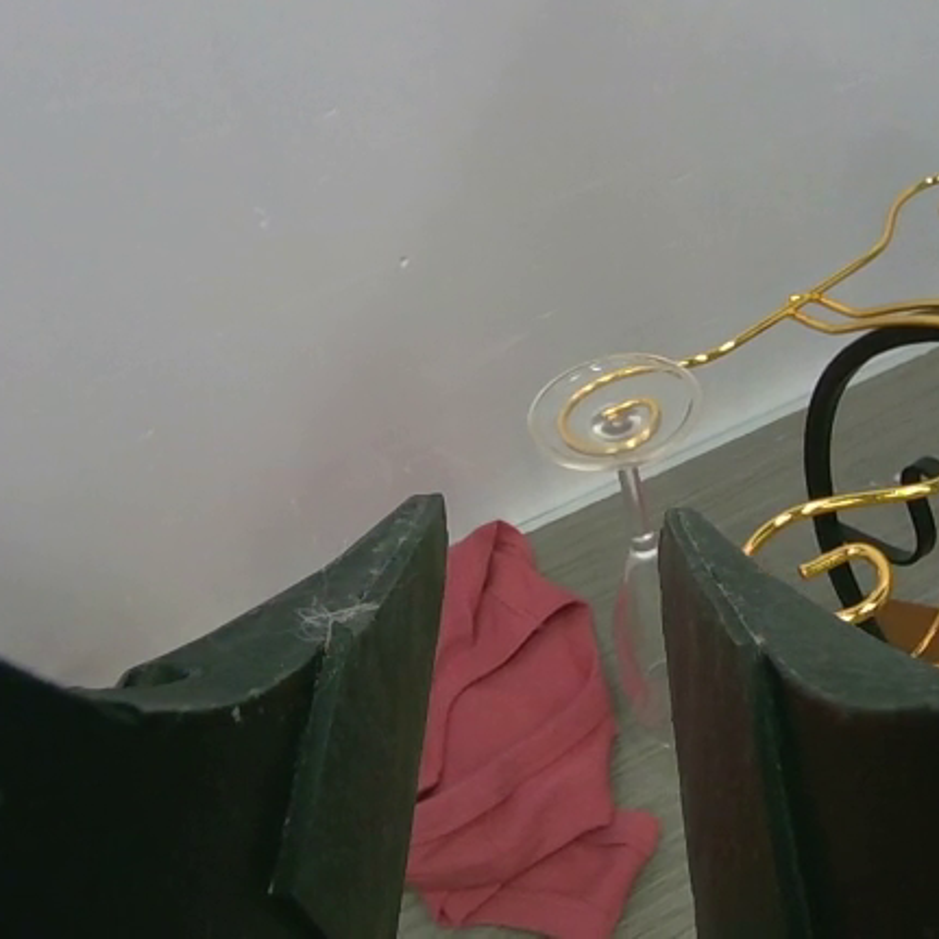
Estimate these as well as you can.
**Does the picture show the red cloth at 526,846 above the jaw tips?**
no

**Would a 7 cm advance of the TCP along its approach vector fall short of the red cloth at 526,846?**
no

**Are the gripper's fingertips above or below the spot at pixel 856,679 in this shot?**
above

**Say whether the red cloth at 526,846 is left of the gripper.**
yes

